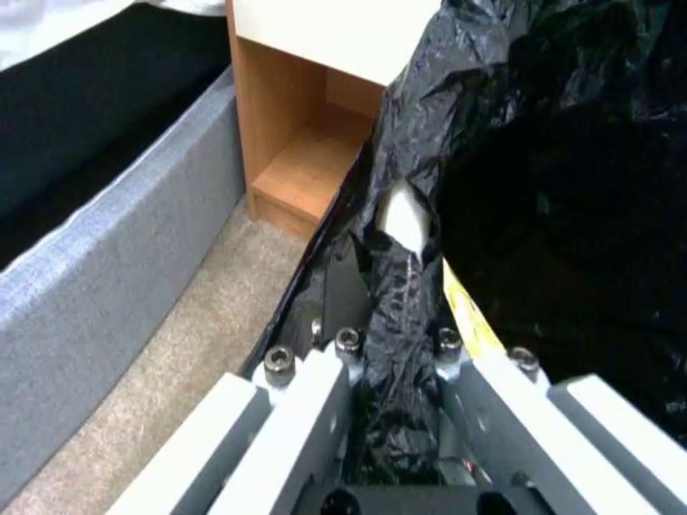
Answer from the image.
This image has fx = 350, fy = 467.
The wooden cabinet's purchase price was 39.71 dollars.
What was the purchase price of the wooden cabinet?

The wooden cabinet's purchase price was 39.71 dollars.

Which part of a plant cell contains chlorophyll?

The chloroplasts

Distance from the spot at (362, 97) to the black bag located at (573, 214) (millimetres)? Roughly is fine.

652 millimeters

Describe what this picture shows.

A gripper is holding the edge of a crinkly black plastic bag above a carpeted floor, with a wooden cabinet and a grey fabric-covered piece of furniture nearby.

Which one is more in the foreground, the spot at (226, 171) or the black bag located at (573, 214)?

the black bag located at (573, 214)

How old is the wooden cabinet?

The photo can't show how old the cabinet is.

distance from the spot at (674, 254) to the spot at (609, 212) (millimetres)? Roughly is fine.

34 millimeters

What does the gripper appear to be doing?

Handling a black plastic bag

